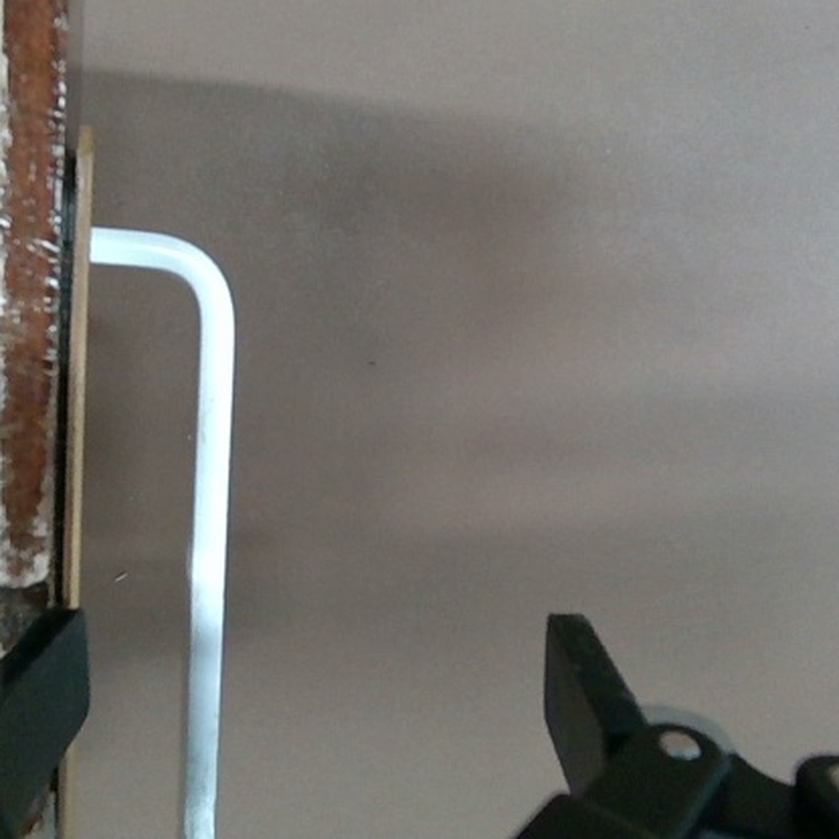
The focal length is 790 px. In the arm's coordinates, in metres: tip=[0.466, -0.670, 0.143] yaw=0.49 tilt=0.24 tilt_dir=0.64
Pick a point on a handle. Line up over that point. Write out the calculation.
Handle: pixel (207, 474)
Going straight down, the gripper lands at: (250, 499)
Error right in the picture ≈ -0.017 m
Error up in the picture ≈ 0.011 m
Picture right, in the arm's axes = (cos(yaw), sin(yaw)) = (cos(0.49), sin(0.49)) = (0.882, 0.471)
Picture up, in the arm's axes = (-sin(yaw), cos(yaw)) = (-0.471, 0.882)
Move = error right × picture right + error up × picture up = -0.017 × (0.882, 0.471) + 0.011 × (-0.471, 0.882) = (-0.020, 0.002) m
Target = tip + move = (0.466, -0.670) + (-0.020, 0.002) = (0.446, -0.668) m
Distance to move = √((-0.020)² + 0.002²) = 0.02010 m
Lined up before moving (within 0.02 m)? 0.02010 ≥ 0.02, so no
